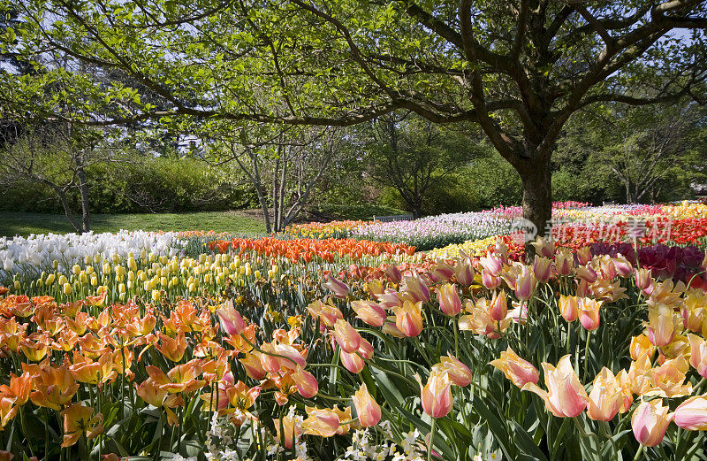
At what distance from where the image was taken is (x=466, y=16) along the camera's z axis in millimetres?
2619

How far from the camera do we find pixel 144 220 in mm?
17328

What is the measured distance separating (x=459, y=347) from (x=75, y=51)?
11.3 ft

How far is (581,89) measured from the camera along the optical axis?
327 centimetres

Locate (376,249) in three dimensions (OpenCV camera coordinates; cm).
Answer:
(27, 22, 509)

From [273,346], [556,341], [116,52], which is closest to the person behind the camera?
[273,346]

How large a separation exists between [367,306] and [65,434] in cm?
73

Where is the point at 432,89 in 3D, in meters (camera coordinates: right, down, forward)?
(0.74, -1.32, 4.20)

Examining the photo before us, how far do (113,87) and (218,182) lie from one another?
46.4ft

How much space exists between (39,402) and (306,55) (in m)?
3.36

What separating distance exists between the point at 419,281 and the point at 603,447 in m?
0.66

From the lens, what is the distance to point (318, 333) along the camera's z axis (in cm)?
200

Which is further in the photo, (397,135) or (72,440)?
(397,135)

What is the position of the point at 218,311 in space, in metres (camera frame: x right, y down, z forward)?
(-0.34, 0.20, 1.12)

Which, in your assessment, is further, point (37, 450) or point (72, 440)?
point (37, 450)

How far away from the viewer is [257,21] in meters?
3.21

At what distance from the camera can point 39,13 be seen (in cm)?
292

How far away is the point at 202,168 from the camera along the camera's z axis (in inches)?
712

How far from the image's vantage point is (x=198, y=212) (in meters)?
20.6

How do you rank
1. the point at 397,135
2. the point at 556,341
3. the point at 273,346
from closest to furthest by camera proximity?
the point at 273,346 < the point at 556,341 < the point at 397,135

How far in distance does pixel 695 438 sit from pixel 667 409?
462 millimetres

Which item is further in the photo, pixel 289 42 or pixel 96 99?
pixel 96 99

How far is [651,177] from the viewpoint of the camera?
22.8 metres
